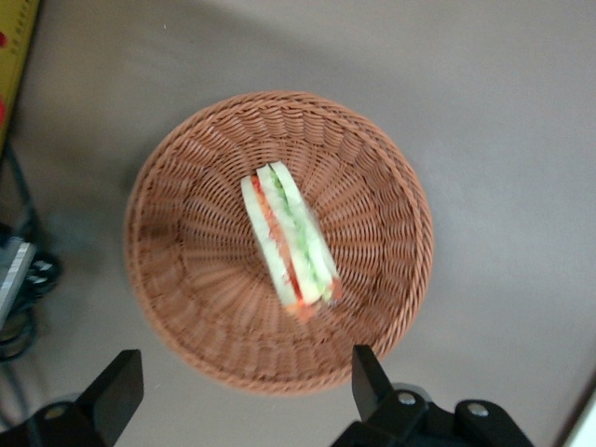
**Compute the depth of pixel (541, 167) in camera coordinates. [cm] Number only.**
37.4

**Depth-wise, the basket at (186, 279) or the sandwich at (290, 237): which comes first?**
sandwich

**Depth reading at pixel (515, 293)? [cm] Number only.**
39.5

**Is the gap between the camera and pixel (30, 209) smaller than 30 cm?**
No.

